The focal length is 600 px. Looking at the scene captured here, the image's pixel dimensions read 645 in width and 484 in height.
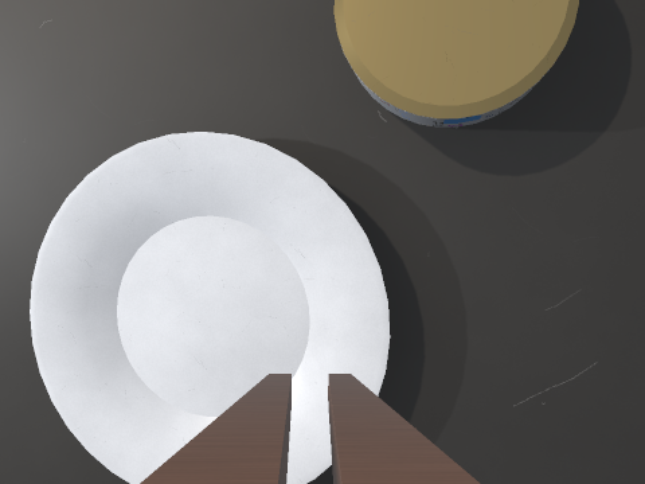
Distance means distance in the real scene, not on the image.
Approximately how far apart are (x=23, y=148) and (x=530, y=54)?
0.227 metres

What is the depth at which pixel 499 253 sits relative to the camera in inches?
9.71

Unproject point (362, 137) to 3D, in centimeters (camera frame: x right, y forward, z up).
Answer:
(1.7, 25.3, 4.4)

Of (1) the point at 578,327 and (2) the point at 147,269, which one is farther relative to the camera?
(2) the point at 147,269

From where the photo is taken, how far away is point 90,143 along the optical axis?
0.276m

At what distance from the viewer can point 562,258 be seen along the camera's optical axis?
0.796ft

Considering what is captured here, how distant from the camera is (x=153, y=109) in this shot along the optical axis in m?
0.269

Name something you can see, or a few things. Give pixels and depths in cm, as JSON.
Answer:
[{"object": "plate", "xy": [202, 299], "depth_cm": 26.7}, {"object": "can", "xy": [452, 53], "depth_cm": 21.1}]

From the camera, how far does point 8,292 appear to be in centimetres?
28.9

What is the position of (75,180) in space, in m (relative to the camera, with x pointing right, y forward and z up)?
(-0.115, 0.278, 0.029)

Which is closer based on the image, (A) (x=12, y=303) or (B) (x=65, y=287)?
(B) (x=65, y=287)

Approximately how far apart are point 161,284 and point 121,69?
3.90 inches

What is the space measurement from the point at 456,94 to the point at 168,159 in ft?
0.397

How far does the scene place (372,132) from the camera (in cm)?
25.2

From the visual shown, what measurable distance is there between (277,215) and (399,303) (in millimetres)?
64

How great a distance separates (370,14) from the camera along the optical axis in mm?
215

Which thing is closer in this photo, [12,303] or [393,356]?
[393,356]

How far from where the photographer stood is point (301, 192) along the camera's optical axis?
0.244 metres
